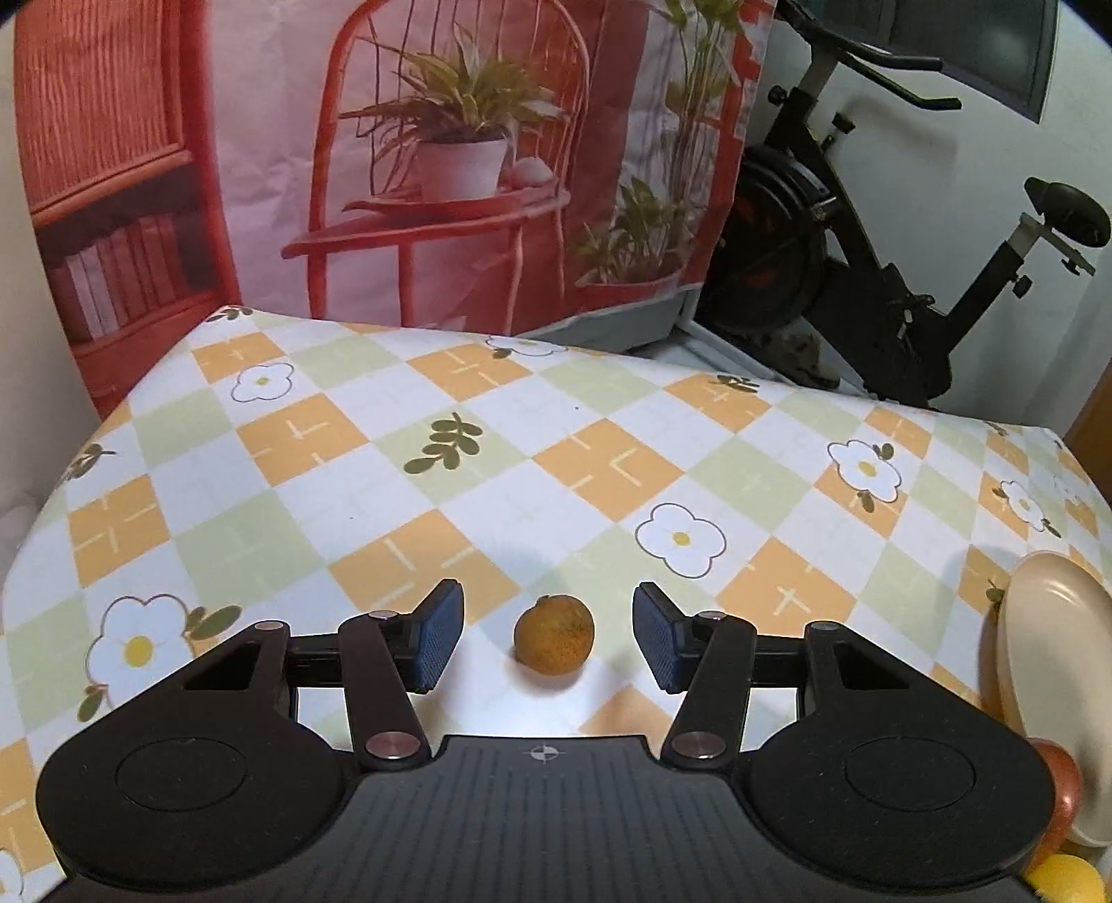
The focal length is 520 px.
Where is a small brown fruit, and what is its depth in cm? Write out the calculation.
Position in the image: (554, 635)
Opposite edges: (513, 635), (593, 635)
Size in pixels = 593 - 513 = 80 px
True size ≈ 2.7 cm
Depth = focal length × true size / size in pixels = 520 × 2.7 / 80 = 17.6 cm
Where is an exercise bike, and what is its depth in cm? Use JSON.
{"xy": [773, 271], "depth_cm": 111.1}
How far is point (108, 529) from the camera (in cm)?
18.3
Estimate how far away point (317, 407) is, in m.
0.263
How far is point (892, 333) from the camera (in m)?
0.950
